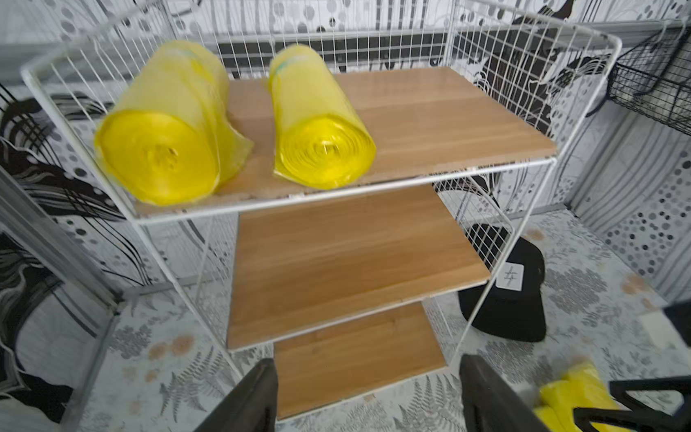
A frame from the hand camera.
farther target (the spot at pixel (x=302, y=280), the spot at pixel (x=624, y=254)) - the spot at pixel (x=624, y=254)
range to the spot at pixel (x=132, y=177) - 14.7 centimeters
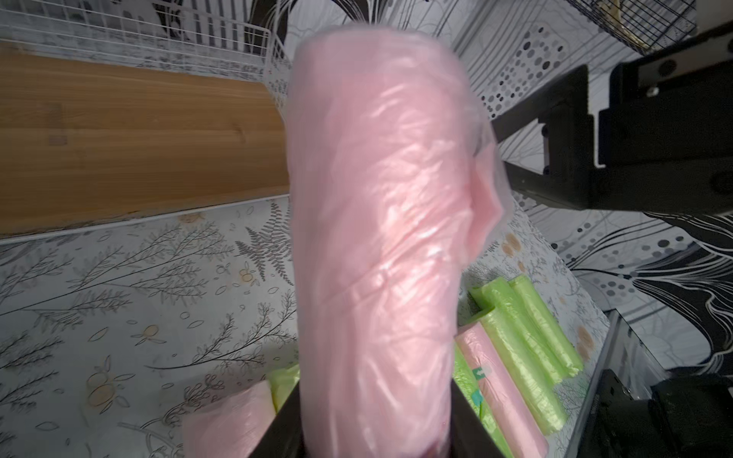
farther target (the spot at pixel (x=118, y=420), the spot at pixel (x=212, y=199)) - the spot at pixel (x=212, y=199)
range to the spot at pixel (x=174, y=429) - 18.0 centimeters
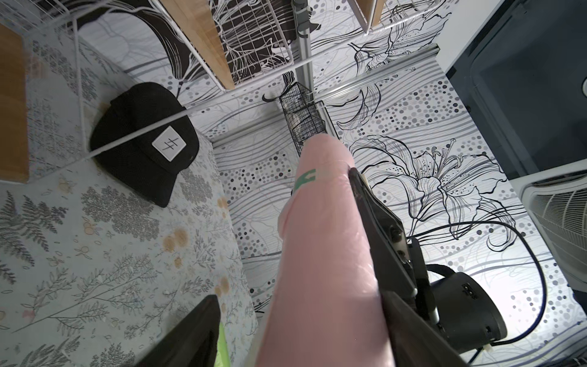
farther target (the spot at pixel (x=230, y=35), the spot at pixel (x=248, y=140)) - the spot at pixel (x=248, y=140)
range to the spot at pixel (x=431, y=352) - 6.1 centimeters
